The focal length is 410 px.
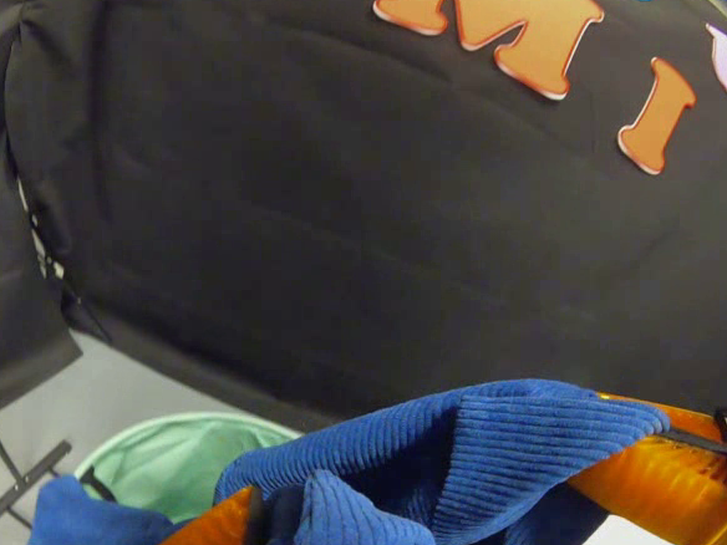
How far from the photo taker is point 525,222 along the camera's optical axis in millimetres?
706

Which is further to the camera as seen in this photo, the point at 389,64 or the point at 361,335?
the point at 361,335

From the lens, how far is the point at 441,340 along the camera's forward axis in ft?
2.754

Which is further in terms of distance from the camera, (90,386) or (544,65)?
(90,386)

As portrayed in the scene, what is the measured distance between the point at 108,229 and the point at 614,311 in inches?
44.00

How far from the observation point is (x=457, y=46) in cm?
54.1

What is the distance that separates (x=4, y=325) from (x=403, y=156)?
0.923 m

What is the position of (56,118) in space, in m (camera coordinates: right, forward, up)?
(-0.585, 0.571, 0.384)

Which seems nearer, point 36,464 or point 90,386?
point 36,464

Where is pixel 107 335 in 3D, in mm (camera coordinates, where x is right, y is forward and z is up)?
(-660, 868, -176)

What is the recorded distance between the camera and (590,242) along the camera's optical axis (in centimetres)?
71.7

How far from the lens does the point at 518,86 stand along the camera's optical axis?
0.573m

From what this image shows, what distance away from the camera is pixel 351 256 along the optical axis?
2.458 feet

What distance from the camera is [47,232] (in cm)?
70.5

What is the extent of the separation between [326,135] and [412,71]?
19.3cm

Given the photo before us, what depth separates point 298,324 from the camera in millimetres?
833

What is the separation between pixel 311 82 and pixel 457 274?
0.472 meters

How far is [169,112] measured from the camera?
60.3cm

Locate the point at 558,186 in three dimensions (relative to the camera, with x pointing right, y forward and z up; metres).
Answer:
(0.369, 0.667, 0.187)

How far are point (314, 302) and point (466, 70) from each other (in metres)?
0.581

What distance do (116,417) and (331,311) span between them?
585mm
